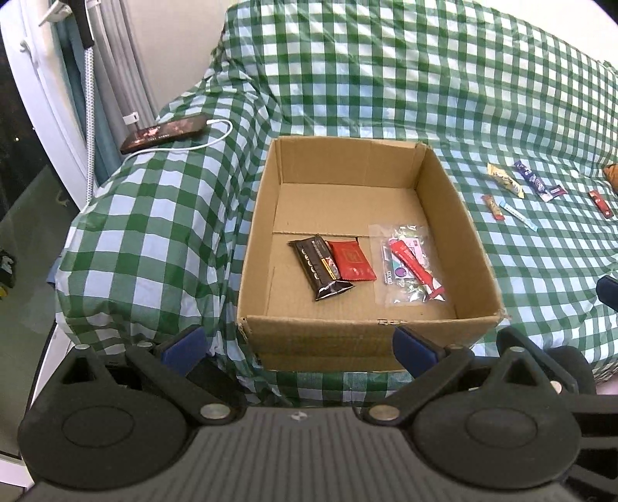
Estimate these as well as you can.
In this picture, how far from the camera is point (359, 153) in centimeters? 49
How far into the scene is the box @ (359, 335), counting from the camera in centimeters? 27
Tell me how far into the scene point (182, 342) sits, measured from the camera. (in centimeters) 11
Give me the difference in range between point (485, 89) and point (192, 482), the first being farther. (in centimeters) 54
